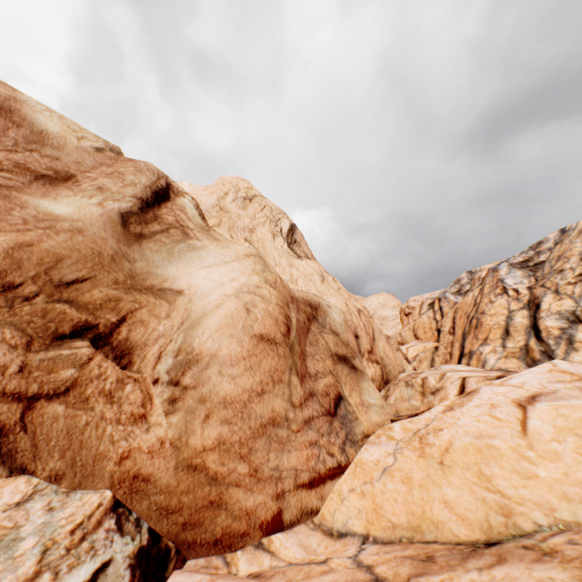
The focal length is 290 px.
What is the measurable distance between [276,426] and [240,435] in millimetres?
872

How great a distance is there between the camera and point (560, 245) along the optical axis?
19.7m

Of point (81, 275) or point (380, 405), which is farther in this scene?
point (380, 405)

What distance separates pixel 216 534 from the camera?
20.3 feet

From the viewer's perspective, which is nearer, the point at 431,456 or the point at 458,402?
the point at 431,456

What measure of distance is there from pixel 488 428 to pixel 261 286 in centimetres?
621

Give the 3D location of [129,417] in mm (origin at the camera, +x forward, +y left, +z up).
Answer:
(5664, 3142, -2469)

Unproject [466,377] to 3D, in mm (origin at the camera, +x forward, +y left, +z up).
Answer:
(8734, -5282, -2607)

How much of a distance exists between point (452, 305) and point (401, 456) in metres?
32.3

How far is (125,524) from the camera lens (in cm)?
538

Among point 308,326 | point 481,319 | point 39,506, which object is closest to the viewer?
point 39,506

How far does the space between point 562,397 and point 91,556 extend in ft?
31.0

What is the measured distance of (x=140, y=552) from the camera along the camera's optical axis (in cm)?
527

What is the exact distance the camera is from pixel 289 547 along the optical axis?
20.7 ft

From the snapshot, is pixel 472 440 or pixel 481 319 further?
pixel 481 319

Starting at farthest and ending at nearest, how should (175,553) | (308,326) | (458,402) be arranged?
(308,326) → (458,402) → (175,553)

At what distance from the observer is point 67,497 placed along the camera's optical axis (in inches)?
204

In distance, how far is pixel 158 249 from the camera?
8055mm

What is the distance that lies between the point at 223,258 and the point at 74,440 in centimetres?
516

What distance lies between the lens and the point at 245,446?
641 centimetres

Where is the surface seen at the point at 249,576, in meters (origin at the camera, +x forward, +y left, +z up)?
(5.59, 0.79, -5.48)

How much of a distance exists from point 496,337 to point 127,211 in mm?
21131

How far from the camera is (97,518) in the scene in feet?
16.6
